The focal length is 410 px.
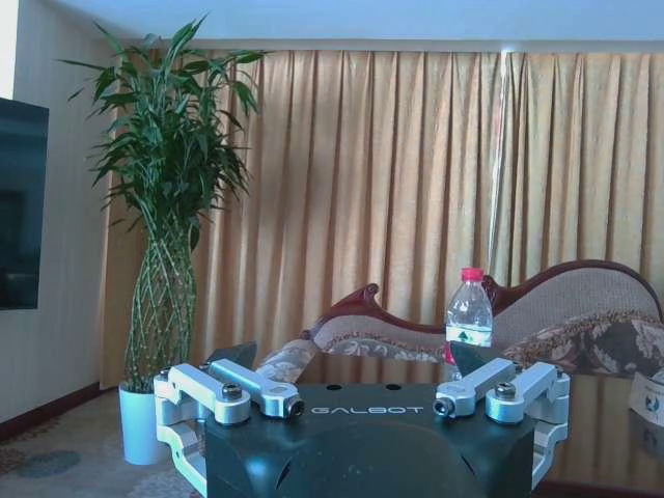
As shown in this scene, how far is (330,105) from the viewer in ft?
8.53

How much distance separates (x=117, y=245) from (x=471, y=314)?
105.46 inches

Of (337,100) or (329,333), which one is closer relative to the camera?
(329,333)

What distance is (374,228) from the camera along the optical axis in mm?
2567

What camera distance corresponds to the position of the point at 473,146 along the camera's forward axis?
2.48m

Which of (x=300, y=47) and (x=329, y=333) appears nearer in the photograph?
(x=329, y=333)

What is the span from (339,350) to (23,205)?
1559mm

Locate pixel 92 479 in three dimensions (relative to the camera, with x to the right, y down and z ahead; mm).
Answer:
(-1037, 975, 1749)

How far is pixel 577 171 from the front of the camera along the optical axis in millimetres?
2457

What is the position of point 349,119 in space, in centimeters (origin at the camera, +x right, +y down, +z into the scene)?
(9.9, -85.0, 259.0)

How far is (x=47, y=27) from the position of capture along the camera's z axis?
7.052 feet

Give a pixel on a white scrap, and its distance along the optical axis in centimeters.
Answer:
[646, 394], 60.6 centimeters

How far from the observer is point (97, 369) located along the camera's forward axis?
2.67 meters

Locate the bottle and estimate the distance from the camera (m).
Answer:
[469,316], 0.603 m

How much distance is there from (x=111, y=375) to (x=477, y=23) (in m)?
3.06

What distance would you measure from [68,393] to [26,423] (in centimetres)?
31.3

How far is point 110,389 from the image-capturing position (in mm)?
2710

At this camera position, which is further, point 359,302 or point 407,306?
point 407,306

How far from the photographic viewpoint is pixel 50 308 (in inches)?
89.29
